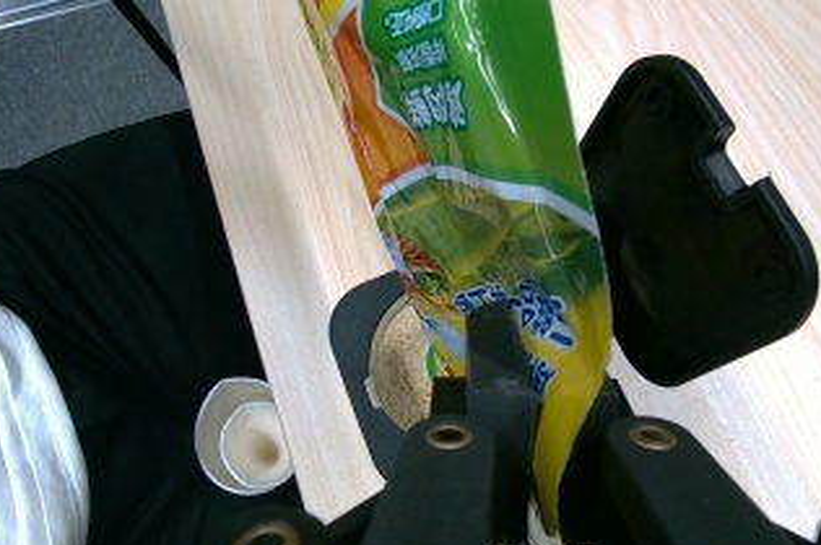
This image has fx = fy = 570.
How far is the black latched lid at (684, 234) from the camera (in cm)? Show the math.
Real size: about 7.2 cm
Endpoints: (613, 91), (744, 354)
Apparent size = sqrt((744 - 613)^2 + (354 - 91)^2) = 294 px
Depth = focal length * real size / apparent size = 570 * 7.2 / 294 = 14.0 cm
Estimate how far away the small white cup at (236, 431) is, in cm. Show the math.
Real size: about 8.1 cm
Endpoints: (222, 383), (256, 495)
Apparent size = sqrt((256 - 222)^2 + (495 - 383)^2) = 117 px
Depth = focal length * real size / apparent size = 570 * 8.1 / 117 = 39.5 cm
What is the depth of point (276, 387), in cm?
26.6
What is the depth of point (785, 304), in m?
0.117
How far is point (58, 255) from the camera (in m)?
0.354
